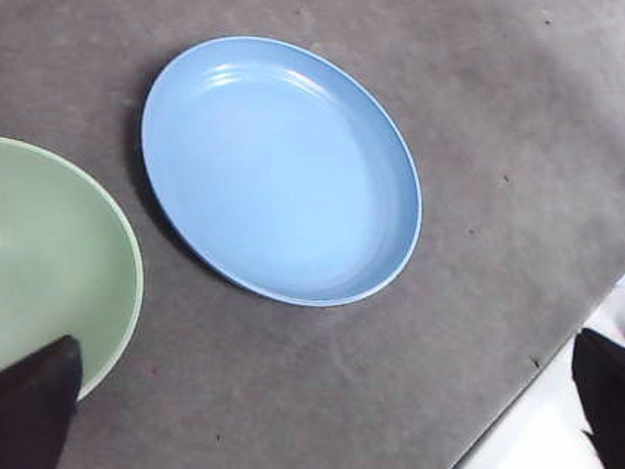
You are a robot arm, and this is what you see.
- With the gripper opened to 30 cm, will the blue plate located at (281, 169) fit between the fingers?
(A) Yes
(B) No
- A
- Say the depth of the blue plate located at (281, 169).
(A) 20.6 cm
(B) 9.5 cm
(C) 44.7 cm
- C
